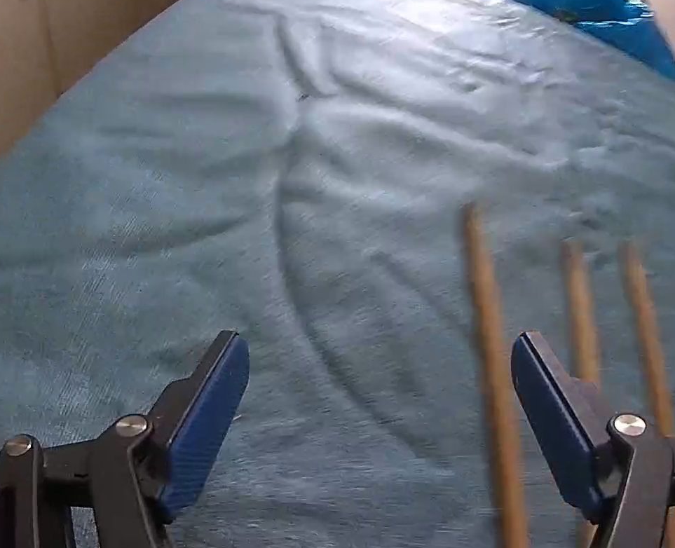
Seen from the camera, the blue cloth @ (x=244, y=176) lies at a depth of 192 mm.
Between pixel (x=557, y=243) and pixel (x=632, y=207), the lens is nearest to pixel (x=557, y=243).
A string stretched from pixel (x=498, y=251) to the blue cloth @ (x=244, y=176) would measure 124 mm.
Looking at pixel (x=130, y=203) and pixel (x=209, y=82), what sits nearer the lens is pixel (x=130, y=203).
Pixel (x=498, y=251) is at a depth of 194 mm.
